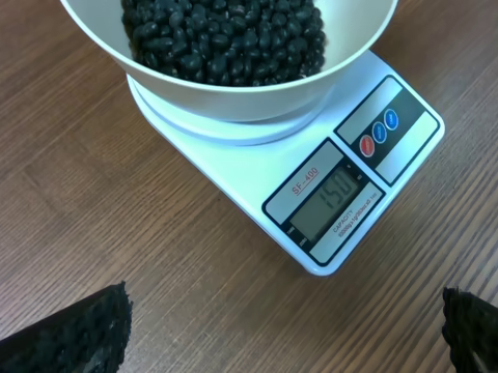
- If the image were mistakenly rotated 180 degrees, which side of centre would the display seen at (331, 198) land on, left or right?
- Left.
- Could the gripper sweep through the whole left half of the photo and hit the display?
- No.
